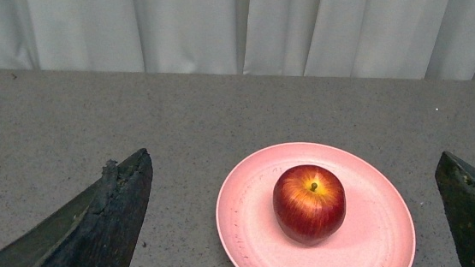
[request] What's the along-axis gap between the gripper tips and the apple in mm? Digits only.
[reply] 176
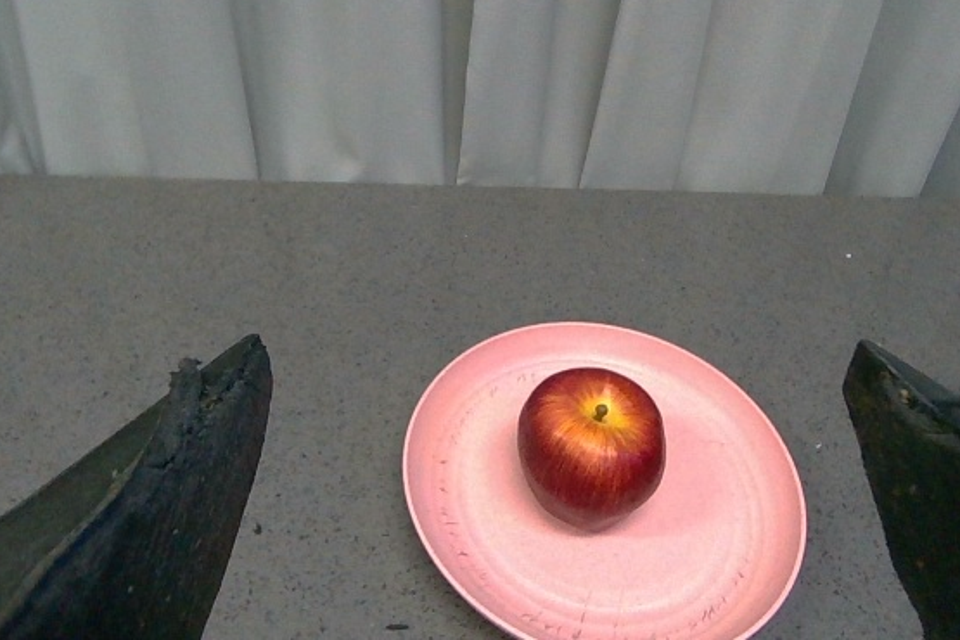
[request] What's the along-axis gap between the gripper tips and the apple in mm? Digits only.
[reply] 174
